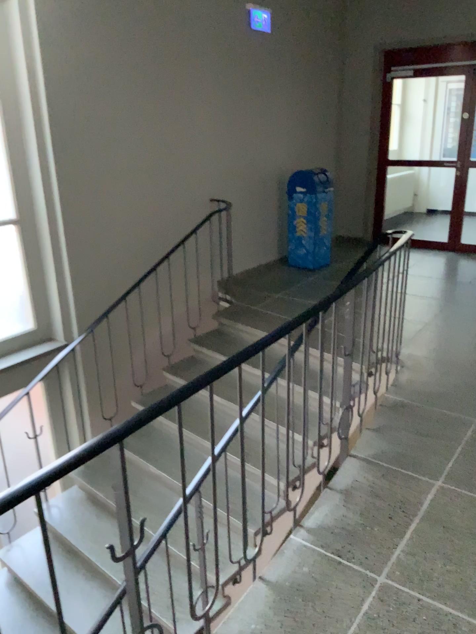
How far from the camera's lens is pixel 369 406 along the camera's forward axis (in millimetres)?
2932

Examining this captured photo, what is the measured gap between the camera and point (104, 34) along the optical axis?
388 centimetres

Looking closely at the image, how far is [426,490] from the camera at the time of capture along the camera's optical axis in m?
2.37

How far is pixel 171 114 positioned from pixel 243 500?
11.6 ft

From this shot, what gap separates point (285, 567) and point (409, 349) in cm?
235

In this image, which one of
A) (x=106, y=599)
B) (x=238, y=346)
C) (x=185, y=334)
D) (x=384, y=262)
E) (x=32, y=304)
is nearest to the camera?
(x=384, y=262)

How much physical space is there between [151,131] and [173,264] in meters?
1.17

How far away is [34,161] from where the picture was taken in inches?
148

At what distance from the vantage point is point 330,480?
2.45m

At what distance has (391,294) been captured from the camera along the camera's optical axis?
3.23m

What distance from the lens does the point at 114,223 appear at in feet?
14.1

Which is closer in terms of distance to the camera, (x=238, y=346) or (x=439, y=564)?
(x=439, y=564)

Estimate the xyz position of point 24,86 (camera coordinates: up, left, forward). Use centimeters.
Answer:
(152, 144, 360)

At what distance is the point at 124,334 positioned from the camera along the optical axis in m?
4.47

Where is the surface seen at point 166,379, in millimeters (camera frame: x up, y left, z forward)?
(-581, 597, 4465)

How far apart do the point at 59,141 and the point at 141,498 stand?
251 centimetres

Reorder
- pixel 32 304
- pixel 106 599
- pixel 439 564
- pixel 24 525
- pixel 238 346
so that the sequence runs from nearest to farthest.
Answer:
pixel 439 564, pixel 106 599, pixel 24 525, pixel 32 304, pixel 238 346

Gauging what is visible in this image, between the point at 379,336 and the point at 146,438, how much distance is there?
1.87 meters

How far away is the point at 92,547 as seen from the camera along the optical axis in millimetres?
3580

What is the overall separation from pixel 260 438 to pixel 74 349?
2.43 meters

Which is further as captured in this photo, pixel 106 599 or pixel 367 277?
pixel 106 599

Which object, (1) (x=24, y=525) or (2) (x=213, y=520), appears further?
(1) (x=24, y=525)

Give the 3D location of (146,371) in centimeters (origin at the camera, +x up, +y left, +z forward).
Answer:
(-53, 77, 453)
